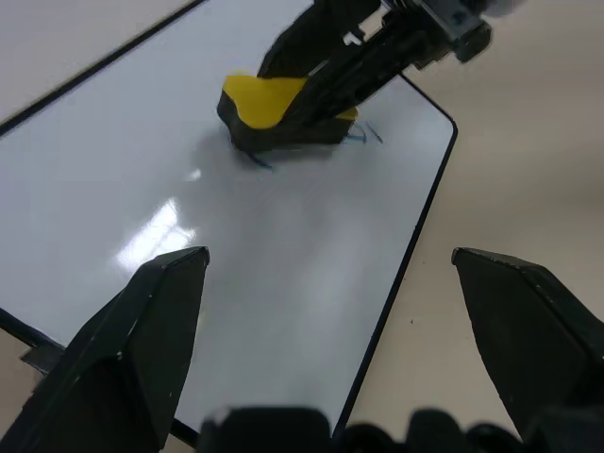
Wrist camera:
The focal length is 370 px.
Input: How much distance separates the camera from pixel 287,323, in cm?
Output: About 18.5 centimeters.
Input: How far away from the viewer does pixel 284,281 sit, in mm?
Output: About 193 millimeters.
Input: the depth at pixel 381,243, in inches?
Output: About 9.1 inches.
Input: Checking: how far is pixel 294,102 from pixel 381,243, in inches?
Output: About 4.2 inches.
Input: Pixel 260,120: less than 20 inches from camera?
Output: Yes.
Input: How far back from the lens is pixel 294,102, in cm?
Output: About 16.7 centimeters.
